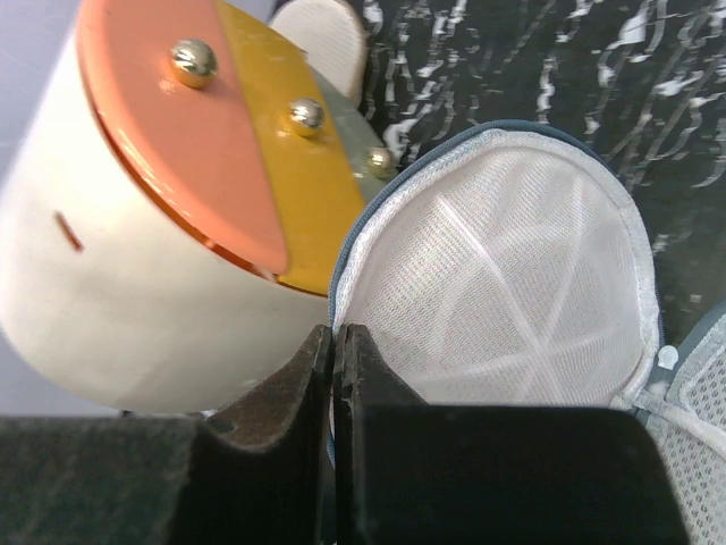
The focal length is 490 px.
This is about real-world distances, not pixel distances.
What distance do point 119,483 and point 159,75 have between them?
241 millimetres

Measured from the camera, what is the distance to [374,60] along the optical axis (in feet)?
1.50

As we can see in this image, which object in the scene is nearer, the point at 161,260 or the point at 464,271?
the point at 464,271

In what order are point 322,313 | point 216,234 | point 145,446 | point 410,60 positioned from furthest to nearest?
point 410,60 → point 322,313 → point 216,234 → point 145,446

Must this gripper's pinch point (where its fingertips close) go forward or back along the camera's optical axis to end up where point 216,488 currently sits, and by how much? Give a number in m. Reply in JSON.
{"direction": "back", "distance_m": 0.117}

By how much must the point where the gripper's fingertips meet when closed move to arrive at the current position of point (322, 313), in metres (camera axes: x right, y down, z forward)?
(-0.013, 0.003, 0.109)

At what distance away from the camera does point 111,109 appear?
8.02 inches

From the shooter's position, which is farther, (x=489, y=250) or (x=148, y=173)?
(x=148, y=173)

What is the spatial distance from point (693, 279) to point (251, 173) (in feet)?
0.80

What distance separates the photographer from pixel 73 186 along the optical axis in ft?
0.72

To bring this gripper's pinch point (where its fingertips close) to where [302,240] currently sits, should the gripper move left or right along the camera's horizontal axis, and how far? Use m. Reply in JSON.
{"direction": "left", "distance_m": 0.022}

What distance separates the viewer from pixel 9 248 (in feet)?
0.88

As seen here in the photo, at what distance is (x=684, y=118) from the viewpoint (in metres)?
0.28

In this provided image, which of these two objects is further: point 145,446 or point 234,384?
point 234,384

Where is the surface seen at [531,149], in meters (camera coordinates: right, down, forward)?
(0.059, -0.043, 0.171)

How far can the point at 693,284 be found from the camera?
269 millimetres

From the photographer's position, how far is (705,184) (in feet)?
0.90

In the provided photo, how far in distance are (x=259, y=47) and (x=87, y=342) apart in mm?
206

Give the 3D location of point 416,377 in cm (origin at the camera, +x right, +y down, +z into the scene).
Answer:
(1.8, 3.5, 16.4)

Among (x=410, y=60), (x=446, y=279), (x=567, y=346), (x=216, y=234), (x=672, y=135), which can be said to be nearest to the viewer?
(x=446, y=279)

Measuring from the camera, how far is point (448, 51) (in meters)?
0.40

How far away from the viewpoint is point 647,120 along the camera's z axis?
0.30m

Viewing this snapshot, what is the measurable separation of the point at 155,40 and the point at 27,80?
1.079ft

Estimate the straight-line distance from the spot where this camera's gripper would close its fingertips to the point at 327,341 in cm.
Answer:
2.4

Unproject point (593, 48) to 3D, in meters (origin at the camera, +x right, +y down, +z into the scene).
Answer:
(0.154, -0.149, 0.326)

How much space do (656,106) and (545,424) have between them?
32.8cm

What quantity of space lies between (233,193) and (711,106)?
0.881ft
